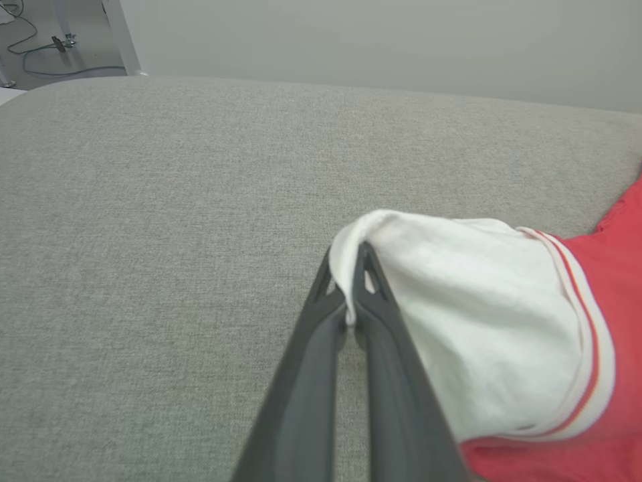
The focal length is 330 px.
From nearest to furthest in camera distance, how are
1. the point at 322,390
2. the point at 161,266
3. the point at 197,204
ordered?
the point at 322,390
the point at 161,266
the point at 197,204

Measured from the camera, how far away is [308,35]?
1.746ft

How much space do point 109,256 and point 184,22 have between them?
50.7 cm

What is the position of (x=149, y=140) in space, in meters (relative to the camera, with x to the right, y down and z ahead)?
(-0.142, -0.083, 0.272)

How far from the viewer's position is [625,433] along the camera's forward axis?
0.489 feet

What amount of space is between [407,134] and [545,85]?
1.560 feet

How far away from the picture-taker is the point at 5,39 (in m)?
1.243

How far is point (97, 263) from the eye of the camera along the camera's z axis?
198mm

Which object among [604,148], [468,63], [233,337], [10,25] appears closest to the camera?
[233,337]

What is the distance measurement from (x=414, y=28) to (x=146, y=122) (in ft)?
1.487

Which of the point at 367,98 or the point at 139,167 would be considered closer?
the point at 139,167

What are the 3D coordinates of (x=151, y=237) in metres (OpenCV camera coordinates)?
(-0.107, -0.002, 0.210)

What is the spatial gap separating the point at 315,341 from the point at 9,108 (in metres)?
0.436

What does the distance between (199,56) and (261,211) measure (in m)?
0.497

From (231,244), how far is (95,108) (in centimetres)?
22.8

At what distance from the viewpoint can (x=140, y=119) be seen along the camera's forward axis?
0.966 ft

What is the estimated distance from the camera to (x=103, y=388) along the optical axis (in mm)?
159

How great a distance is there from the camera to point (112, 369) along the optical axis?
0.163 m

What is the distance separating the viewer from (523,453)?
145mm

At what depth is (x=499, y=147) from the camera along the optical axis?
0.293 meters

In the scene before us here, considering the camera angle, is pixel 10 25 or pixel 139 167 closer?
pixel 139 167

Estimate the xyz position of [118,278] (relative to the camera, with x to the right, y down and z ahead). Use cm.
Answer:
(-11.7, 2.2, 19.2)
